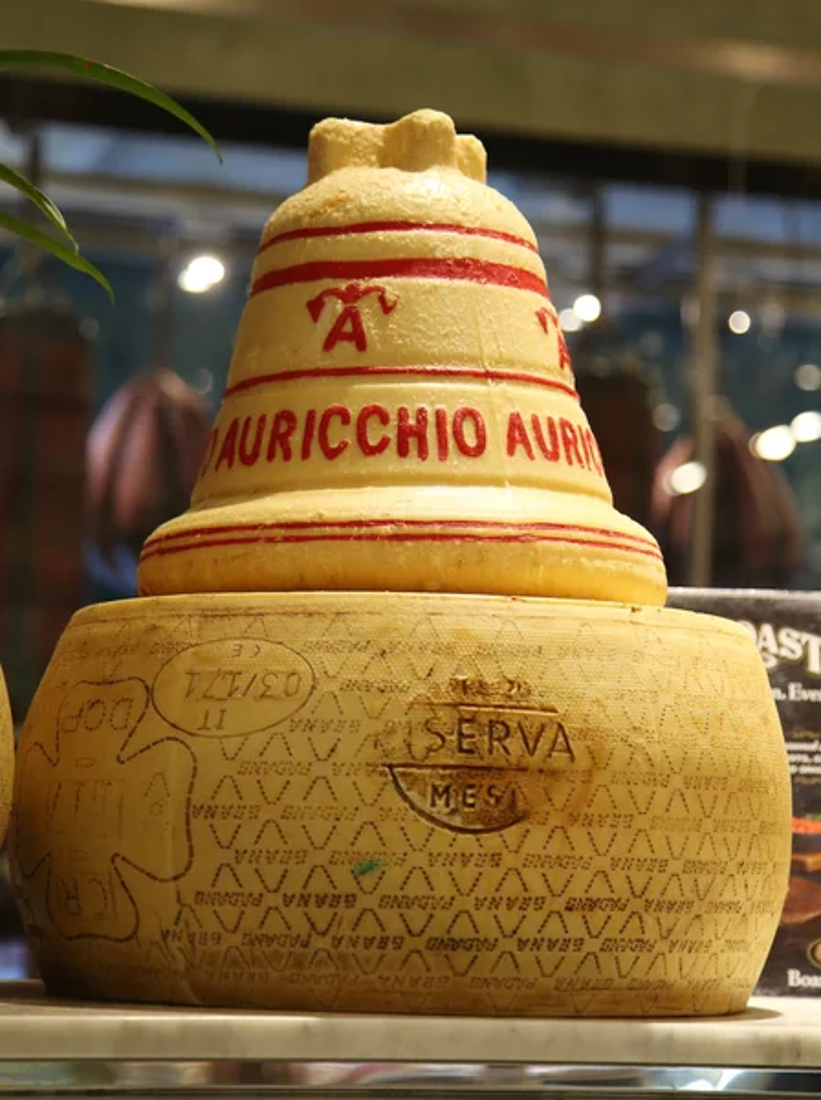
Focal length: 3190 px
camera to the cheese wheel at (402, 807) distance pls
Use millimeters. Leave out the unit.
1700
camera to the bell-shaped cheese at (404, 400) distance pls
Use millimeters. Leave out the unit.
1827
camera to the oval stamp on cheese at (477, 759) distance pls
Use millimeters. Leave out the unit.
1708
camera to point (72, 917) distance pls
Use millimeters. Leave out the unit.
1787
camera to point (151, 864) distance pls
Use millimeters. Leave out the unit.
1735
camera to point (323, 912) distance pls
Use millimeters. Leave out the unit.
1711
